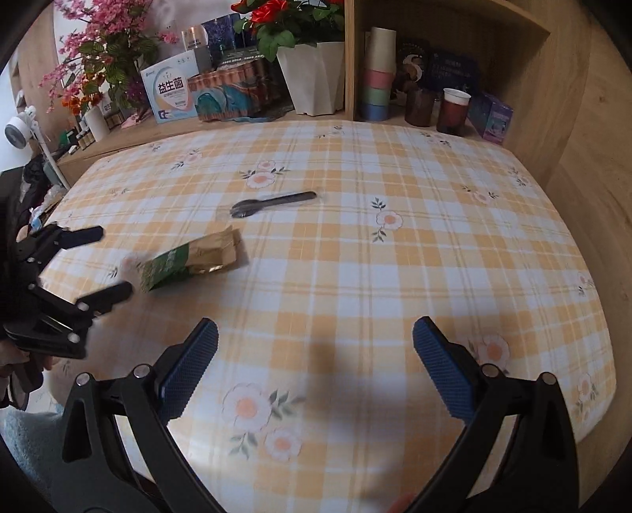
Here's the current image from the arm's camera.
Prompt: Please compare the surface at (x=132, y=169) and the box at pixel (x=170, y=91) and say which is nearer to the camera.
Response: The surface at (x=132, y=169)

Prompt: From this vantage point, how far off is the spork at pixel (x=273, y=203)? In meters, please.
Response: ~0.283 meters

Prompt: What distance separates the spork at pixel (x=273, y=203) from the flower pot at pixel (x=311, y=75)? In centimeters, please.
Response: ~36.2 centimeters

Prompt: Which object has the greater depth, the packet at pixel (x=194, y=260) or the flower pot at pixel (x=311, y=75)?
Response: The flower pot

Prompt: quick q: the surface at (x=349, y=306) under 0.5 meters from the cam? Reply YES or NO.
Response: YES

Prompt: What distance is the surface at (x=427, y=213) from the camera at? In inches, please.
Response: ~10.6 inches

